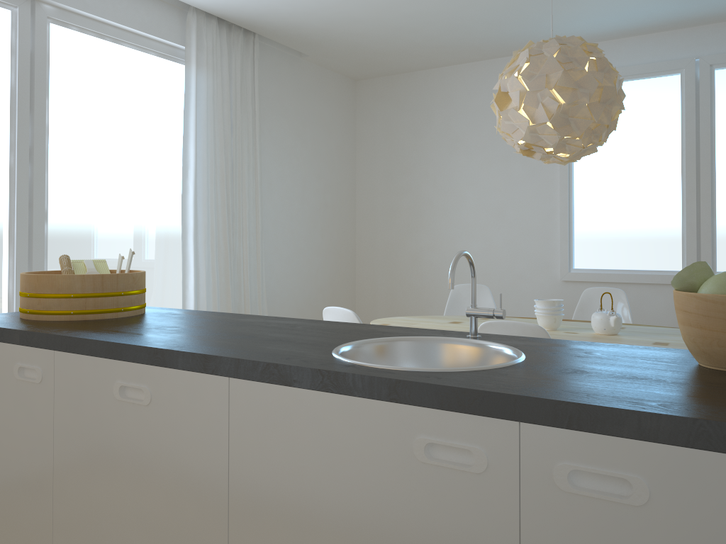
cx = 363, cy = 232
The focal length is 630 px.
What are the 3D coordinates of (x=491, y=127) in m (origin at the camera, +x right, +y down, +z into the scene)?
(1.06, -0.86, 5.16)

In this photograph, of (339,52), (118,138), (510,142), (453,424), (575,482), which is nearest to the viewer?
(575,482)

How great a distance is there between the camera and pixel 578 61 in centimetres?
292

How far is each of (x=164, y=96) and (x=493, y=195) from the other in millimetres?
2658

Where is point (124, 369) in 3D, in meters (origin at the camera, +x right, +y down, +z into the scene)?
(-0.55, 0.32, 1.44)

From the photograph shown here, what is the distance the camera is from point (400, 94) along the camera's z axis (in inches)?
221

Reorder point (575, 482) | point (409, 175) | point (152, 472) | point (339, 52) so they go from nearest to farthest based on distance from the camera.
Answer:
point (575, 482) < point (152, 472) < point (339, 52) < point (409, 175)

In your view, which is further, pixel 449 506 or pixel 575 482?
pixel 449 506

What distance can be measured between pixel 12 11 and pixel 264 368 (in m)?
2.91

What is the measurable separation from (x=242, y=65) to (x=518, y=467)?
3995mm

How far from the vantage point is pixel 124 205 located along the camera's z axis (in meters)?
3.79

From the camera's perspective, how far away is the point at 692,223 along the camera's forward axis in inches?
171

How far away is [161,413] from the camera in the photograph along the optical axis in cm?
138

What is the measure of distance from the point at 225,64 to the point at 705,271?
371 centimetres

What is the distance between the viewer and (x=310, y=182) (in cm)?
524

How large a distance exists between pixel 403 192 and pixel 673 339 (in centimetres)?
296

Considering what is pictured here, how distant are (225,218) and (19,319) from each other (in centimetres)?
237

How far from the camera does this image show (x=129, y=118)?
151 inches

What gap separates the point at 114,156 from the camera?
3739 millimetres

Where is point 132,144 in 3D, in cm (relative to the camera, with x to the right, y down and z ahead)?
(-141, -54, 385)

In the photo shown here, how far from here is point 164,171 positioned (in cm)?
406

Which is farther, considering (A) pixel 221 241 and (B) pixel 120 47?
(A) pixel 221 241

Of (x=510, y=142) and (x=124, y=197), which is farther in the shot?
(x=124, y=197)
